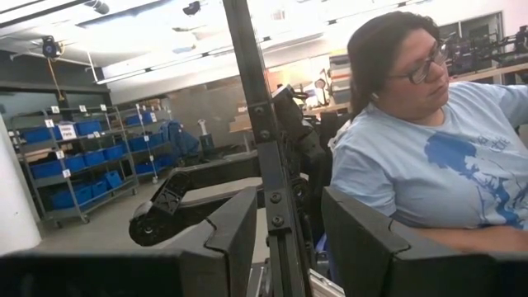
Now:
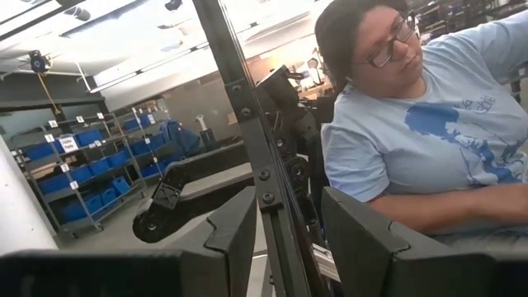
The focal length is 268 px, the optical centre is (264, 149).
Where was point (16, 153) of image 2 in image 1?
[14, 133]
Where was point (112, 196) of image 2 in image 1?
[103, 189]
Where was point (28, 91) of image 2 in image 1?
[35, 74]
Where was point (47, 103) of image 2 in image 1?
[52, 88]
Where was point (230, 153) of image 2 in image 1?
[236, 165]
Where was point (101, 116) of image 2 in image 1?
[104, 108]
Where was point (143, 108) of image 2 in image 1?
[147, 105]
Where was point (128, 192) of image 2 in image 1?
[119, 187]
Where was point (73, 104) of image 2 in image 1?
[78, 92]
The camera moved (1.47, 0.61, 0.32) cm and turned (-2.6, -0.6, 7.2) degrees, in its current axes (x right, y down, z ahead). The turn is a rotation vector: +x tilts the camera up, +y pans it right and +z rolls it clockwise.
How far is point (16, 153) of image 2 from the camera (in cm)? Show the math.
Match in image 1: (14, 133)
Lens distortion: small
With the camera's turn undone = (14, 133) rotated by (2.6, 0.6, -7.2) degrees = (18, 152)
Parallax in x = 18 - 16 = 2 px, too small to triangulate
Depth ~ 367.0 cm
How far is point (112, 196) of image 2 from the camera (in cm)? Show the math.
Match in image 1: (103, 189)
Lens distortion: small
With the camera's turn undone = (103, 189) rotated by (2.6, 0.6, -7.2) degrees = (113, 196)
Parallax in x = 113 - 112 = 1 px, too small to triangulate
Depth ~ 441.1 cm
